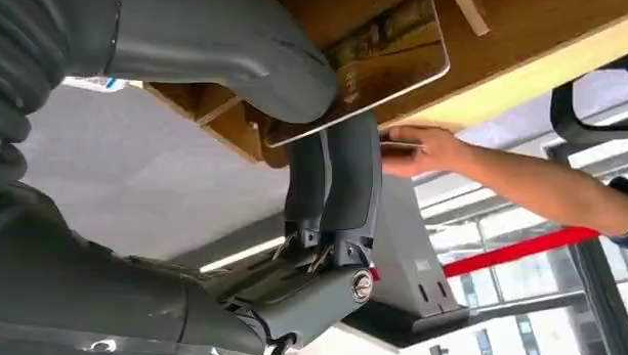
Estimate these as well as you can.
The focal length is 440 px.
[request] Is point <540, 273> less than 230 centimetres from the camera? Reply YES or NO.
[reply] NO
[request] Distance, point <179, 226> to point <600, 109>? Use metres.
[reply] 2.965 metres
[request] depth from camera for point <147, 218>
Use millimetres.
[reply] 3105 millimetres
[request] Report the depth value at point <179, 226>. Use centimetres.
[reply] 341.1 centimetres
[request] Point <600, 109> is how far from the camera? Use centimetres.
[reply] 257.4 centimetres
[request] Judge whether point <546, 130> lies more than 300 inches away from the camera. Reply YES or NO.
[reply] NO
